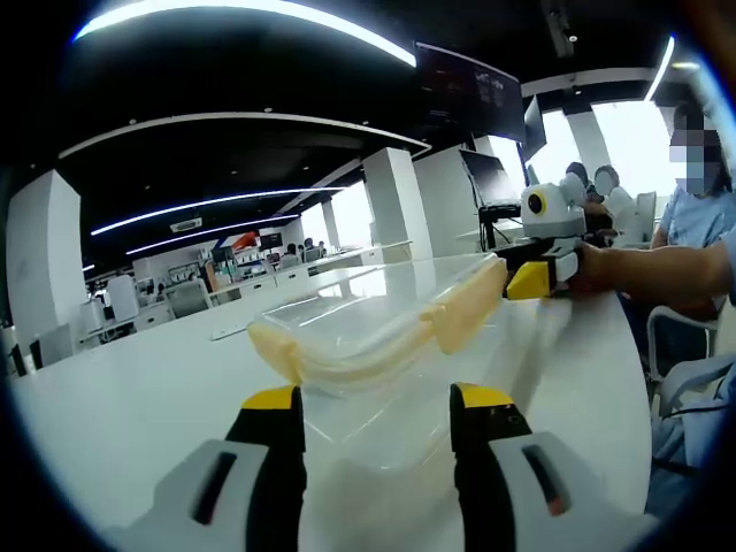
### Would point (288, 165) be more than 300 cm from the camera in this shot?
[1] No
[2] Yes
2

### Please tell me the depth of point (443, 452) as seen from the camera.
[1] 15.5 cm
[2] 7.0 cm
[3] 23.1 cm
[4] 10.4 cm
4

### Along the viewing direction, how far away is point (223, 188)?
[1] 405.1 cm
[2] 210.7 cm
1

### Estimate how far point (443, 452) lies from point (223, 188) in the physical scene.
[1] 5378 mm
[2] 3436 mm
1

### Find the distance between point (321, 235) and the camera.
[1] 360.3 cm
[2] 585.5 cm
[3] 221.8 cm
2

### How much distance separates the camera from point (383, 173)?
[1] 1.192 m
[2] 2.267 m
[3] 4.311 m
3

